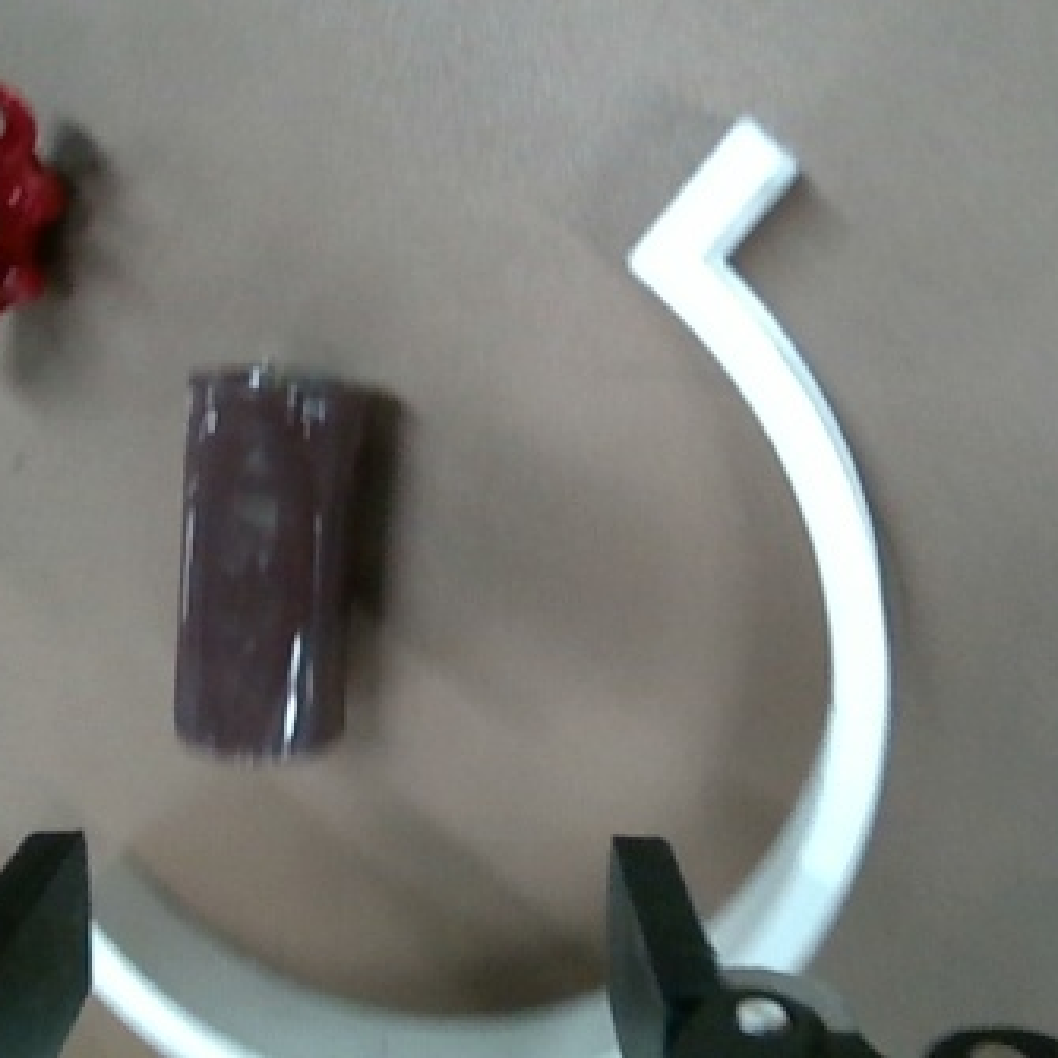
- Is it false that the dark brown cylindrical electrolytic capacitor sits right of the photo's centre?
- yes
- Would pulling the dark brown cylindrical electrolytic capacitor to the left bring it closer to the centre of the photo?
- no
